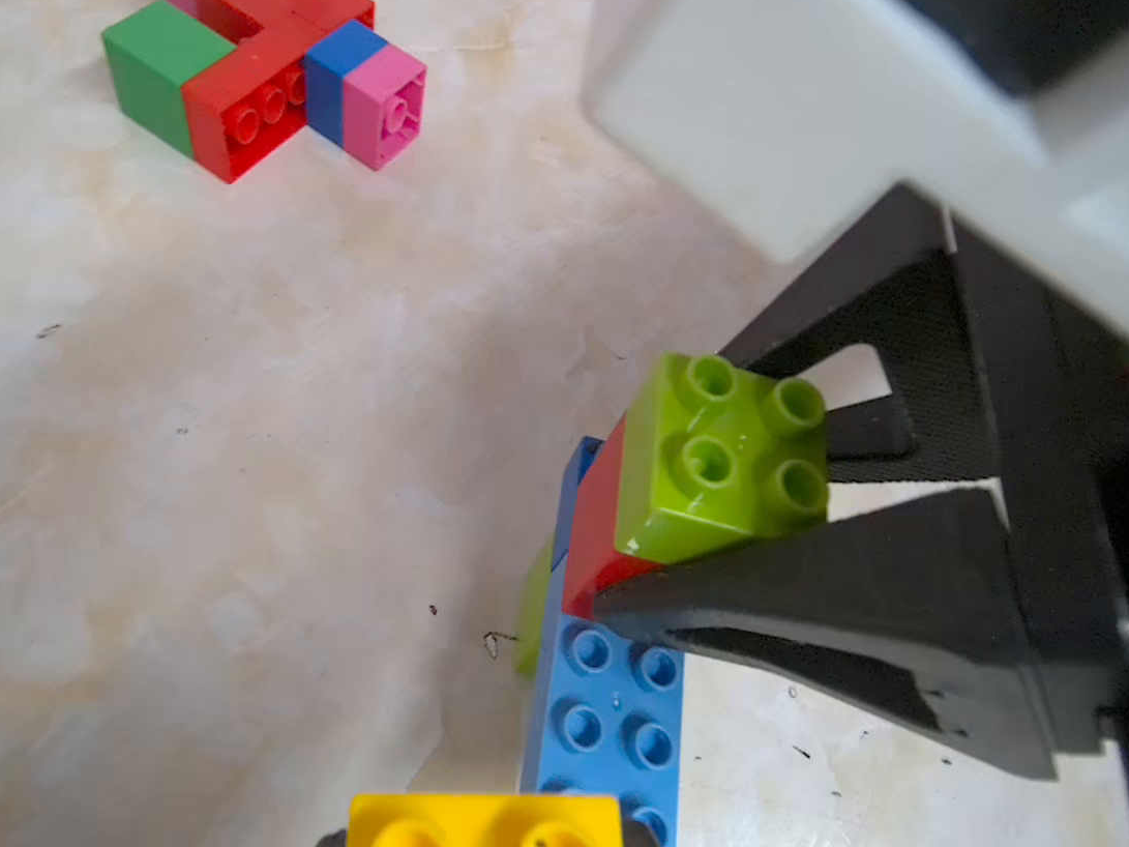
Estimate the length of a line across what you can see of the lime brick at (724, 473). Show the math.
Actual size: about 3.0 cm
Endpoints: (717, 550), (735, 368)
Apparent size = sqrt((735 - 717)^2 + (550 - 368)^2) = 183 px
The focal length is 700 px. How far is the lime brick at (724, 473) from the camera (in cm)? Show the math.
Depth = focal length * actual size / apparent size = 700 * 3.0 / 183 = 11.5 cm
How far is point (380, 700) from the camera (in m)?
0.20
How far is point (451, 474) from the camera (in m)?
0.24
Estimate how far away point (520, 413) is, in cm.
25.7
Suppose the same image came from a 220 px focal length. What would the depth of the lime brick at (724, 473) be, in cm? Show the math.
Depth = focal length * actual size / apparent size = 220 * 3.0 / 183 = 3.6 cm
